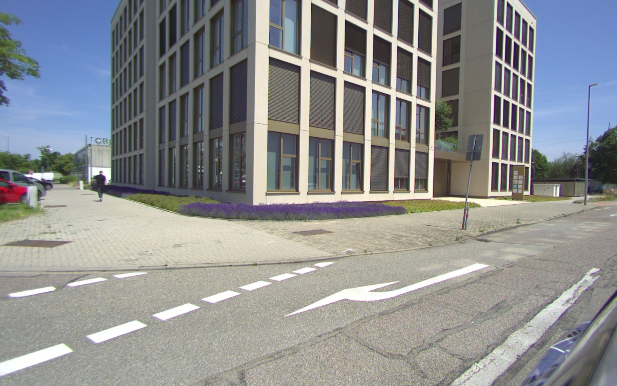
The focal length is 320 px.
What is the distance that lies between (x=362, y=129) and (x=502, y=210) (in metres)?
9.90

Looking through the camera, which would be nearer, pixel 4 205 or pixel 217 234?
pixel 217 234

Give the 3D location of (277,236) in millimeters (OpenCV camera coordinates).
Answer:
(-765, 1317, 9203)

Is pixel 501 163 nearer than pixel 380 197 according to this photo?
No

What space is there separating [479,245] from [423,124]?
1922 centimetres

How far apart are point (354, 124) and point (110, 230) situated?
14.8 meters

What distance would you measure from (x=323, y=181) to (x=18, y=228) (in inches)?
539

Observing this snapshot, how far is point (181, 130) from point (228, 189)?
8.95 m

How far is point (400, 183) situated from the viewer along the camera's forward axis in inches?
927

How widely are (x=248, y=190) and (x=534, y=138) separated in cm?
4363

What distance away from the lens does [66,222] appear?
34.8ft

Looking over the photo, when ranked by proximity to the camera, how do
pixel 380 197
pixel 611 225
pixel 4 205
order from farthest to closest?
pixel 380 197 → pixel 4 205 → pixel 611 225

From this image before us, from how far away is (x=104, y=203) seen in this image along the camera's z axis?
715 inches

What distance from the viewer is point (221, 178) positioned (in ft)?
58.8

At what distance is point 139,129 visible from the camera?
33.4m

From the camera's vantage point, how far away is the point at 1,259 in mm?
6270

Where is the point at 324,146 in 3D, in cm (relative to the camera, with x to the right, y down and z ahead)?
(118, -248, 1906)

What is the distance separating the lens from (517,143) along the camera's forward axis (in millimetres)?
38892

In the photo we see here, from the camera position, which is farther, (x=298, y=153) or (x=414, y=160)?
(x=414, y=160)

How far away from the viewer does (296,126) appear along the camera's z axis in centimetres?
1702

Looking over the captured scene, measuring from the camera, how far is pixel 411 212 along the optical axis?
17252mm

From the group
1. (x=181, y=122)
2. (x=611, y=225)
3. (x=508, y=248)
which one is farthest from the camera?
(x=181, y=122)

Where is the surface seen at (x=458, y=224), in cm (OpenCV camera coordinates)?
(617, 137, 1278)
